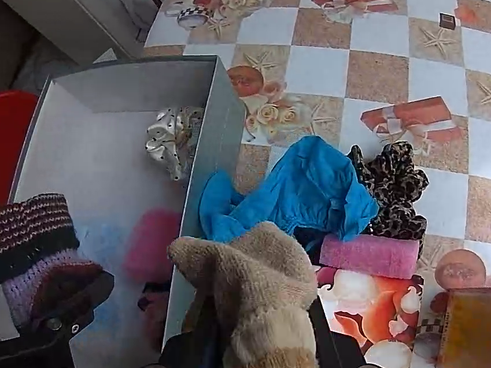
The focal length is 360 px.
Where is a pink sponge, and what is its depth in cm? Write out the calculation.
Position in the image: (366, 253)
Endpoints: (367, 273), (371, 235)
Apparent size = √((371 − 367)² + (273 − 235)²) = 38 px
Real size ≈ 2.7 cm
Distance = focal length × real size ÷ apparent size = 360 × 2.7 ÷ 38 = 25.6 cm
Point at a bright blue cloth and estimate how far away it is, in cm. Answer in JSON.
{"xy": [312, 188], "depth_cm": 26.8}
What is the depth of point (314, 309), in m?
0.099
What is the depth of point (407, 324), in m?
0.232
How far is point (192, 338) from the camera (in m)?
0.090
